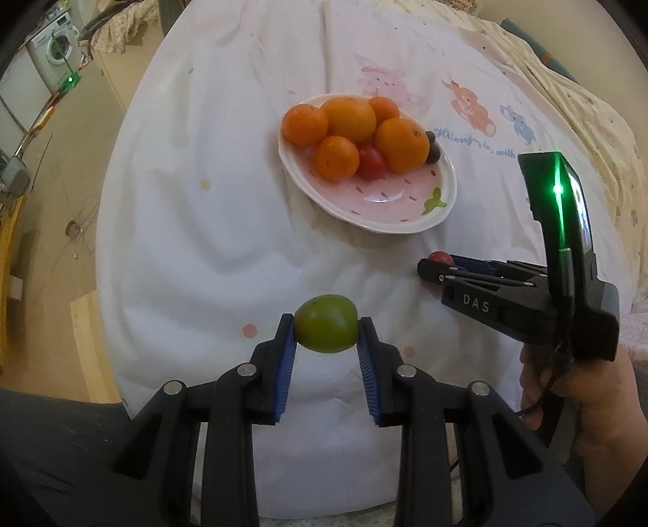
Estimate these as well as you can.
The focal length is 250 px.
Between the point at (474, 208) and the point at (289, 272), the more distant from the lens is the point at (474, 208).
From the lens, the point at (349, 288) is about 8.0 inches away.
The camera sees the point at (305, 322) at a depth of 4.2 inches.
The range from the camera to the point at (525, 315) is 3.6 inches.
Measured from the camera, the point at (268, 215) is 8.0 inches away.
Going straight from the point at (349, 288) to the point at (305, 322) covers 3.9 inches.
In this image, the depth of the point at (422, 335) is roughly 7.7 inches.
